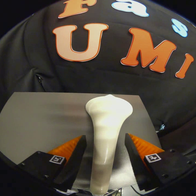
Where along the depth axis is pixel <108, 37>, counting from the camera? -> Around 0.428m.
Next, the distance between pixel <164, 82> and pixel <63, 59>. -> Around 0.843m.
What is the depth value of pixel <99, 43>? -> Around 0.466m.
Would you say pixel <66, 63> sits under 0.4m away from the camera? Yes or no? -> No.
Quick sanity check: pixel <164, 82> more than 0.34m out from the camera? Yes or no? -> Yes.
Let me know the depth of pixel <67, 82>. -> Around 0.745m.
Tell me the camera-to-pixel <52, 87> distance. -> Around 0.761m.
